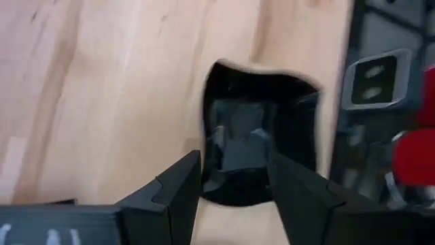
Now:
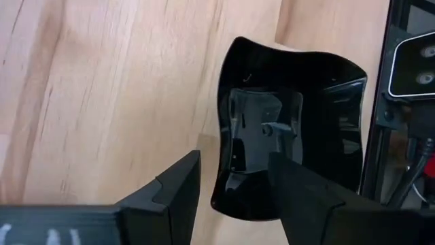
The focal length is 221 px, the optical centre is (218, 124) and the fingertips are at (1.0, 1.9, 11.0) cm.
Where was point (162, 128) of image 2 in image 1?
[155, 132]
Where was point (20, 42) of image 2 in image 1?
[38, 62]
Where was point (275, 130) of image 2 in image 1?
[252, 134]
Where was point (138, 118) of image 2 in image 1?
[136, 124]
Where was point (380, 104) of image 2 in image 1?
[342, 113]
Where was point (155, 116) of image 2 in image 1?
[149, 122]
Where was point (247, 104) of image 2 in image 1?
[227, 113]
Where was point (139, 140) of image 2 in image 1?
[136, 142]
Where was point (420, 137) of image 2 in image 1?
[370, 141]
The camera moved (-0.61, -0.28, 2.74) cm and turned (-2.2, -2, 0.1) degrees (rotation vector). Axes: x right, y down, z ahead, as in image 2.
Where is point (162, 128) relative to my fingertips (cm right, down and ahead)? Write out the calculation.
In image 1: (155, 132)
Lens distortion: small
Corrected for the turn = (155, 132) rotated by (2.2, 2, -0.1) degrees = (163, 124)
Shift in y = 124 - 128 = -4 px, too small to triangulate
Depth by eye ≈ 13.1 cm
Right of the camera = (x - centre x) * depth / focal length = (162 - 218) * 13.1 / 221 = -3.3 cm
Down from the camera = (y - centre y) * depth / focal length = (128 - 124) * 13.1 / 221 = 0.2 cm
Offset = (right, down, depth) - fingertips = (-3.3, 0.2, 13.1) - (1.0, 1.9, 11.0) = (-4.3, -1.7, 2.1) cm
Between the fingers? no
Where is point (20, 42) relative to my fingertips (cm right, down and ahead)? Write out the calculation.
In image 1: (38, 62)
Lens distortion: small
Corrected for the turn = (38, 62) rotated by (2.2, 2, -0.1) degrees = (48, 55)
Shift in x = 48 - 20 = 28 px
Pixels from centre = 48 - 218 = -170 px
Depth = (focal length * move right - pixels from centre * move ahead) / shift = (221 * (-0.61) - (-170) * 2.74) / 28 = (-134.81 - (-465.8)) / 28 = 330.99 / 28 = 11.8 cm
Right of the camera ≈ -10.8 cm
Down from the camera ≈ -4.4 cm
Offset = (right, down, depth) - fingertips = (-10.8, -4.4, 11.8) - (1.0, 1.9, 11.0) = (-11.8, -6.3, 0.8) cm
Between the fingers? no
